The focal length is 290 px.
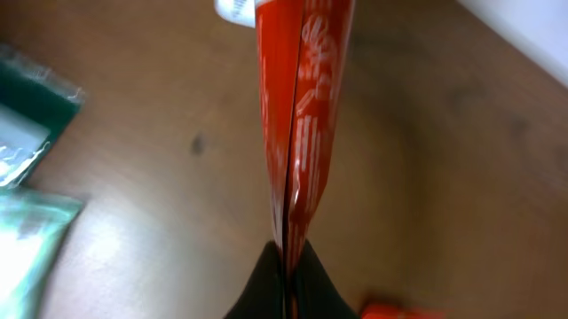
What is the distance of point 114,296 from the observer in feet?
0.870

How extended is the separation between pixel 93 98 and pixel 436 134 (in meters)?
0.342

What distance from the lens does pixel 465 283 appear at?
340 millimetres

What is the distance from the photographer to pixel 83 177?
0.252 metres

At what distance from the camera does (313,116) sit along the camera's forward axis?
85mm

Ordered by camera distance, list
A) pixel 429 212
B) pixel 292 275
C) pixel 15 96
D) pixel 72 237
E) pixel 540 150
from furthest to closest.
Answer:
1. pixel 540 150
2. pixel 429 212
3. pixel 72 237
4. pixel 15 96
5. pixel 292 275

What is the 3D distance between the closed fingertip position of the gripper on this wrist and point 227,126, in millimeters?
196

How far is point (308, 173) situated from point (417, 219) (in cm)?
28.4

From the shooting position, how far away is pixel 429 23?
1.000 ft

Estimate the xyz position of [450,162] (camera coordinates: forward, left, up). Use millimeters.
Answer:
(323, -191, -5)

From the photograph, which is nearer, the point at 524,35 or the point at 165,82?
the point at 165,82

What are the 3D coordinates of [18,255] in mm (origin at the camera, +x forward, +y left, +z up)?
(226, 208, -77)

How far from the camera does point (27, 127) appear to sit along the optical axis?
23.4 cm

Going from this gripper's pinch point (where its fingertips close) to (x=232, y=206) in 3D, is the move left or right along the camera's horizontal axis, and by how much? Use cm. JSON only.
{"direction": "left", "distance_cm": 4.8}

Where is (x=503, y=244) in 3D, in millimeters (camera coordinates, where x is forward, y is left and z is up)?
(346, -270, -104)

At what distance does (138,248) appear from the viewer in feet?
0.872

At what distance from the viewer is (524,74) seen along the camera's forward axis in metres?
0.332

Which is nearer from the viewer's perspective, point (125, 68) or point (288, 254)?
point (288, 254)

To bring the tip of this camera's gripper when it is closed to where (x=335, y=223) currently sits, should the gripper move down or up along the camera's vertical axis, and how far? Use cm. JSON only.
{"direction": "down", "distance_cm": 3.4}

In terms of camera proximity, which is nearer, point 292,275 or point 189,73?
point 292,275

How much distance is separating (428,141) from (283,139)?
28.0 cm

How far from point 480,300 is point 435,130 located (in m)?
0.219

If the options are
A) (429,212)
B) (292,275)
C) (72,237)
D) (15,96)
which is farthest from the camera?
(429,212)

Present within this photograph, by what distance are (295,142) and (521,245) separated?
0.411m

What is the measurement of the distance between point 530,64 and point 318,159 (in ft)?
1.272

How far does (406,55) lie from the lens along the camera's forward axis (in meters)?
0.302

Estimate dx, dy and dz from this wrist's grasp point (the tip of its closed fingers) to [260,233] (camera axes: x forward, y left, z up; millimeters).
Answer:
(192, 21, -40)
